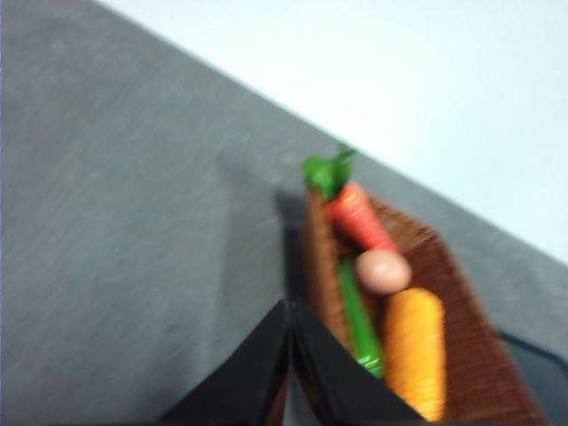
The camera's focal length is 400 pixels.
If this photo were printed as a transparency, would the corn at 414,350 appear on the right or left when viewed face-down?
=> left
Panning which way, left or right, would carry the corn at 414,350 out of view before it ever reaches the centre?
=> left
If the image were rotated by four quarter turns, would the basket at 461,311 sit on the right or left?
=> right
